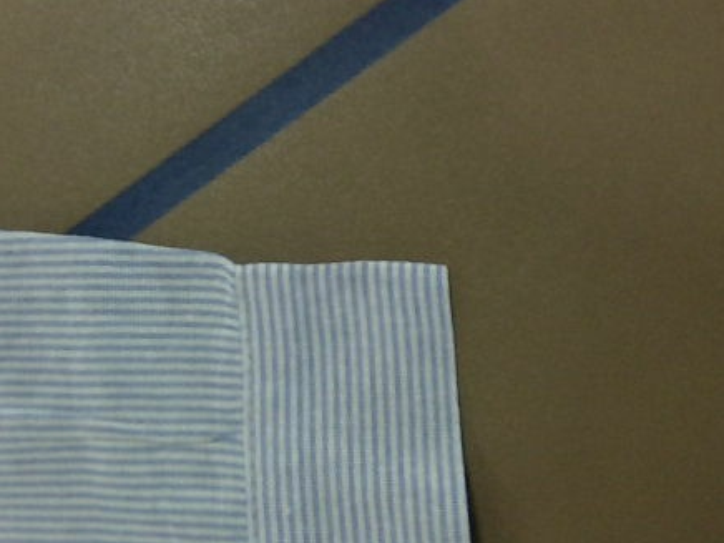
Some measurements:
> Compute the depth of point (326,517) in camera coordinates.
Roughly 15.7 centimetres
> depth from camera for point (377,160)
Roughly 16.5 centimetres
> what depth is point (173,381) at
Roughly 16.2 centimetres
> What's the 3D distance point (32,515) to point (173,381)?
Roughly 4.4 centimetres
